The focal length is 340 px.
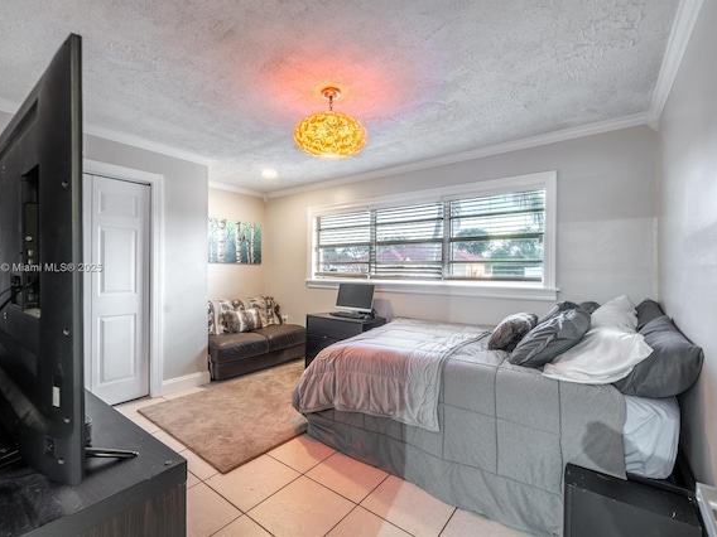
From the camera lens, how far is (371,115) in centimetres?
266

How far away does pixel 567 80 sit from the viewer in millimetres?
2236

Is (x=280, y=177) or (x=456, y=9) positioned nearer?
(x=456, y=9)

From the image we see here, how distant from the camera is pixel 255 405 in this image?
308cm

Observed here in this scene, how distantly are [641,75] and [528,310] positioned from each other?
6.20 feet

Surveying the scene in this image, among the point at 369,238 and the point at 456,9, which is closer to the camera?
the point at 456,9

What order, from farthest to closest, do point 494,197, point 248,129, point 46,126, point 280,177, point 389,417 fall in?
point 280,177
point 494,197
point 248,129
point 389,417
point 46,126

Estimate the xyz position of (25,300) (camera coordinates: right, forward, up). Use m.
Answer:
(-0.73, 0.72, -0.07)

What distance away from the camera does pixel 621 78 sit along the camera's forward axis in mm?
2231

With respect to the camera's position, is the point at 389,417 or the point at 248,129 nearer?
the point at 389,417

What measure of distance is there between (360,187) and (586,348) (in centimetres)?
319

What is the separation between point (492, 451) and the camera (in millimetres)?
1845

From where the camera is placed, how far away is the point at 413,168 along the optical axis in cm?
396

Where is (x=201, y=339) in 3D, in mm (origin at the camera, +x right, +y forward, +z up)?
(-1728, 3693, -780)

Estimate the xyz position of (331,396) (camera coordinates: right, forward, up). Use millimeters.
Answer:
(-194, 2371, -885)

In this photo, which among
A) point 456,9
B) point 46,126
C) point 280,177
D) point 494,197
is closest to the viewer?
point 46,126

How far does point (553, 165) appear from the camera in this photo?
3.15 m

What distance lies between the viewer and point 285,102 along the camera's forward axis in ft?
7.95

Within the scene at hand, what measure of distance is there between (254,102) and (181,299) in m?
2.15

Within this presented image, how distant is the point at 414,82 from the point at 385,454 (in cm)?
237

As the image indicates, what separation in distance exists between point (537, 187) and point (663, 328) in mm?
1701

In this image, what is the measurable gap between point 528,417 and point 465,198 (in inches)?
94.6

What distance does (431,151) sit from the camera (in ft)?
11.6
